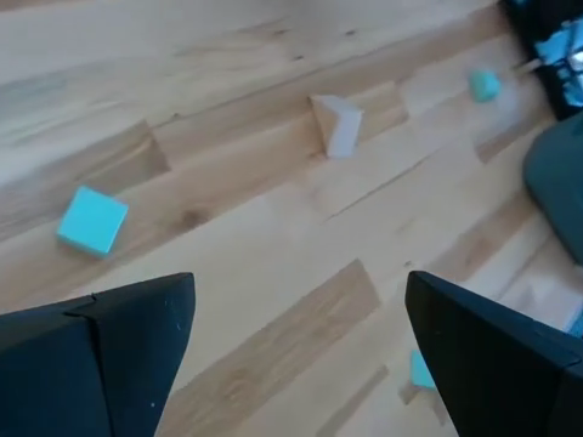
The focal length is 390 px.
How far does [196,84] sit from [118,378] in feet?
0.889

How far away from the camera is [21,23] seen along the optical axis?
0.783ft

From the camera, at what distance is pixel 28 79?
23.5 centimetres

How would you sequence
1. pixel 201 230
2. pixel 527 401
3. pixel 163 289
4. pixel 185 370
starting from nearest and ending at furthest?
1. pixel 527 401
2. pixel 163 289
3. pixel 185 370
4. pixel 201 230

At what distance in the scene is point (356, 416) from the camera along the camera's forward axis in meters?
0.320

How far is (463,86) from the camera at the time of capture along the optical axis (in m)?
0.484

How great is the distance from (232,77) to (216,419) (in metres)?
0.256

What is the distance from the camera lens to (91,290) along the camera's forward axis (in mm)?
233

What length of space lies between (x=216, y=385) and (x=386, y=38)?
0.377 m

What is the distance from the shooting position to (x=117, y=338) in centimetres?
6.5

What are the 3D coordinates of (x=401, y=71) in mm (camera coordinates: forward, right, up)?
(429, 116, 157)

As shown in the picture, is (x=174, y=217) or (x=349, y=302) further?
(x=349, y=302)

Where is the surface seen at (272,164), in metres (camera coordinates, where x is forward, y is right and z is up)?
(0.320, -0.016, 0.044)

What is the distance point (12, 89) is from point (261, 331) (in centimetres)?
22.9

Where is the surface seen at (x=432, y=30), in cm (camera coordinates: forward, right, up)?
(47.2, 16.5, 21.9)

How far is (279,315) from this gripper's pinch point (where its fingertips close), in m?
0.197

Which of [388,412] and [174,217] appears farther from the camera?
[388,412]

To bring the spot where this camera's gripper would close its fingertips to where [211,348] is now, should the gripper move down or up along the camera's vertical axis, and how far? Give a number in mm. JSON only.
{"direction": "down", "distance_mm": 70}

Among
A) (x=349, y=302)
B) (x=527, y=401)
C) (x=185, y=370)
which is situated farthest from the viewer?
(x=349, y=302)

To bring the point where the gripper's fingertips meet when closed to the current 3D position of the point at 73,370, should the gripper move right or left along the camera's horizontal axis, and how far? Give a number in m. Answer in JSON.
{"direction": "left", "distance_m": 0.033}

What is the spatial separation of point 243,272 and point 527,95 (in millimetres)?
498

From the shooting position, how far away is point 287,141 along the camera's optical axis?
332mm

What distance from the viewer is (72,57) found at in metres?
0.252

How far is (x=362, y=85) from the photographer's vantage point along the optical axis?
0.393m

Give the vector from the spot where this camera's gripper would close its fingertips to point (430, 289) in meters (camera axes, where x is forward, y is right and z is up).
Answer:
(-0.015, 0.030, 0.004)

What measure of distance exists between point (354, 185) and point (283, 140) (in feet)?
0.259
